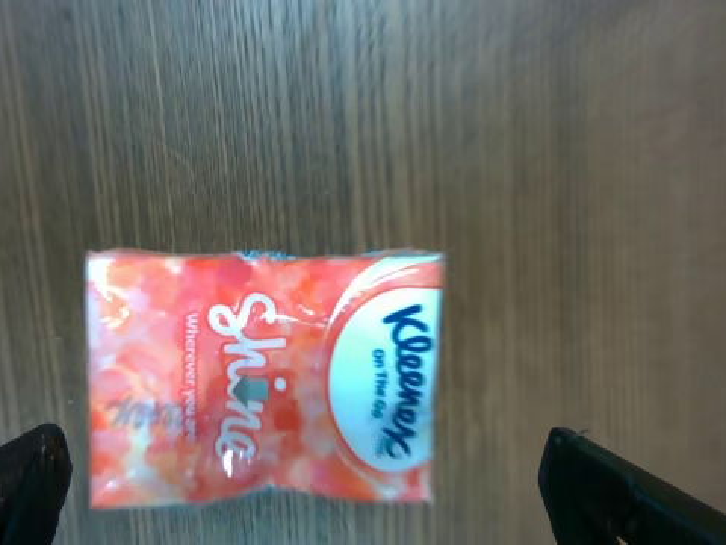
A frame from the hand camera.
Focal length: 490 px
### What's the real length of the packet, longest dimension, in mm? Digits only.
67

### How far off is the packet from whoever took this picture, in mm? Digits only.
94

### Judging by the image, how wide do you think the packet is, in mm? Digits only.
46

